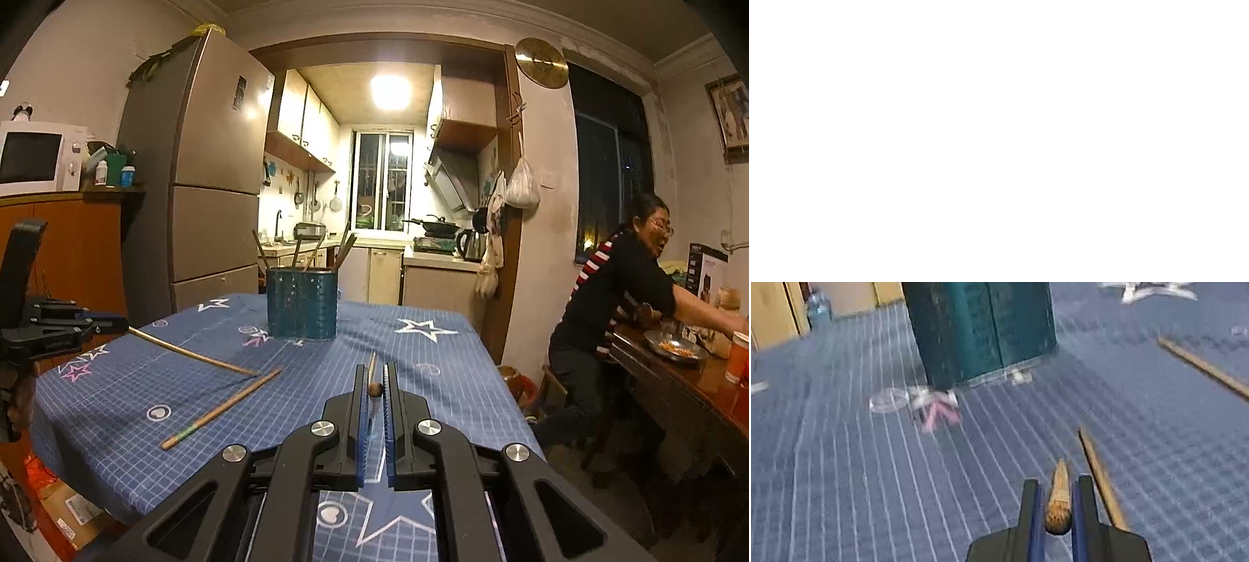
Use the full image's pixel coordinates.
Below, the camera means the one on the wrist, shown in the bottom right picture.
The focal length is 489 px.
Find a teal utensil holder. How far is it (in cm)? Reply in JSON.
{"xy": [975, 310], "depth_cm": 45.0}
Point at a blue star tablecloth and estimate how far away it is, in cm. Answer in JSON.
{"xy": [816, 489], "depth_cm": 34.7}
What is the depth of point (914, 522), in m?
0.309
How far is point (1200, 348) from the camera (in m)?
0.483
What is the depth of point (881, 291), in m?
2.868
